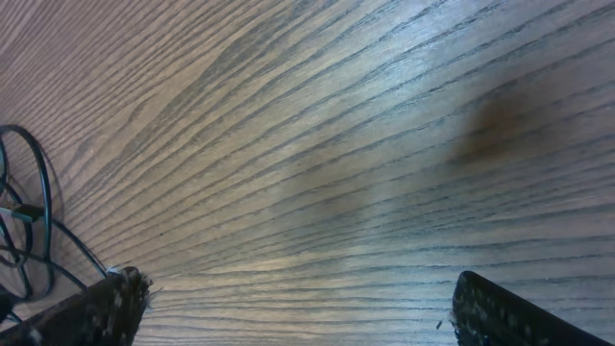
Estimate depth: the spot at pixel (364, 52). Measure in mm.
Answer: 136mm
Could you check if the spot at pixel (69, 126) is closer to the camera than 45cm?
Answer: Yes
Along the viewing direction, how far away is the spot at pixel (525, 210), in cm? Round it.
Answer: 13cm
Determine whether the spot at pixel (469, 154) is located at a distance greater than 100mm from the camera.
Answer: Yes
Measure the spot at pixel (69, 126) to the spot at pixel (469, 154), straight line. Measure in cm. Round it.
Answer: 27cm
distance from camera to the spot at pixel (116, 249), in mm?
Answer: 254mm
